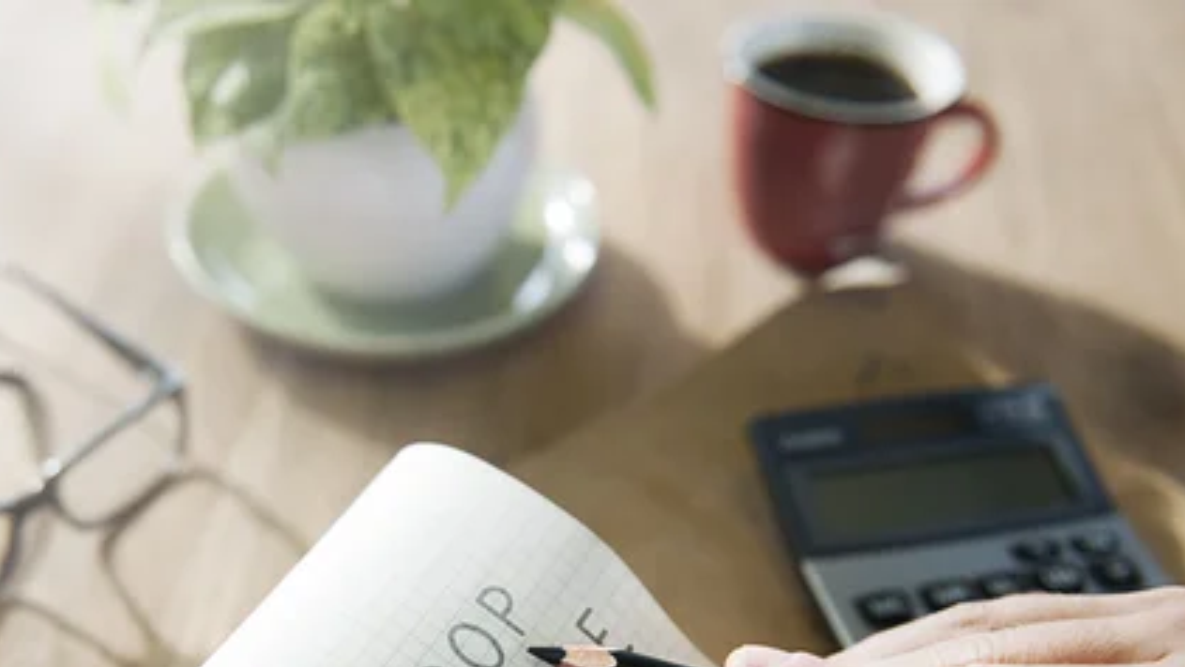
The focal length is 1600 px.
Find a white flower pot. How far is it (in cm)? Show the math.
Location: (384, 209)
Opposite edges: (251, 209), (516, 209)
Size in the image = 516 - 251 = 265 px
True size ≈ 8.9 cm
Depth = focal length × true size / size in the image = 1600 × 8.9 / 265 = 53.7 cm
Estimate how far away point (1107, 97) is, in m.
0.700
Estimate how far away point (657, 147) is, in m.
0.674
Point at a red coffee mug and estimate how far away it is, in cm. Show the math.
Location: (840, 130)
Opposite edges: (752, 237), (927, 29)
Size in the image = √((927 - 752)² + (237 - 29)²) = 272 px
True size ≈ 9.9 cm
Depth = focal length × true size / size in the image = 1600 × 9.9 / 272 = 58.2 cm
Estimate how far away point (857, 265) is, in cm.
62.0
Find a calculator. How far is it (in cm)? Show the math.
Location: (944, 505)
Opposite edges: (769, 491), (1135, 533)
Size in the image = √((1135 - 769)² + (533 - 491)²) = 368 px
True size ≈ 11.8 cm
Depth = focal length × true size / size in the image = 1600 × 11.8 / 368 = 51.3 cm
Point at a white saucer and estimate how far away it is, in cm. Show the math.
Location: (389, 330)
Opposite edges: (187, 274), (592, 268)
Size in the image = √((592 - 187)² + (274 - 268)²) = 405 px
True size ≈ 15.0 cm
Depth = focal length × true size / size in the image = 1600 × 15.0 / 405 = 59.3 cm
